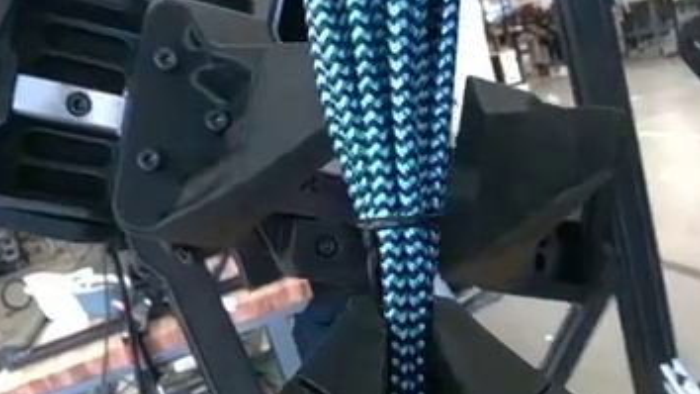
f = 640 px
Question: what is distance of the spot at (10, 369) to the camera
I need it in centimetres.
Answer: 161.7 cm

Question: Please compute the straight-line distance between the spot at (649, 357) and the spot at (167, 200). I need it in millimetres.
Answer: 547 mm

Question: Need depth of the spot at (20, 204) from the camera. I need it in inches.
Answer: 6.1 in

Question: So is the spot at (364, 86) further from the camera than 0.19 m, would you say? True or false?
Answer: false

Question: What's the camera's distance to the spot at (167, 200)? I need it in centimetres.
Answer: 15.5 cm

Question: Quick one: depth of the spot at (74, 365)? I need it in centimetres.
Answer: 152.5 cm

